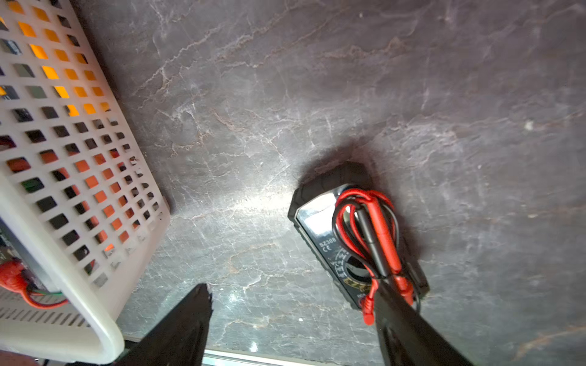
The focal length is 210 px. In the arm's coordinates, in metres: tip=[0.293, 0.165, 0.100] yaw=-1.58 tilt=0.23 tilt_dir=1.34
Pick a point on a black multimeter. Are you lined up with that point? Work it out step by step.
Black multimeter: pixel (320, 226)
Where the gripper would land: (309, 219)
Gap right in the picture: about 0.008 m
Gap up in the picture: about -0.004 m
Picture right, in the arm's axes = (cos(yaw), sin(yaw)) = (cos(-1.58), sin(-1.58)) = (-0.009, -1.000)
Picture up, in the arm's axes = (-sin(yaw), cos(yaw)) = (1.000, -0.009)
Move = gap right * picture right + gap up * picture up = 0.008 * (-0.009, -1.000) + (-0.004) * (1.000, -0.009) = (-0.004, -0.008) m
Goal = tip + move = (0.293, 0.165) + (-0.004, -0.008) = (0.289, 0.157) m
Length of the move = sqrt((-0.004)^2 + (-0.008)^2) = 0.009 m
Lined up (within 0.02 m)? 0.009 < 0.02, so yes
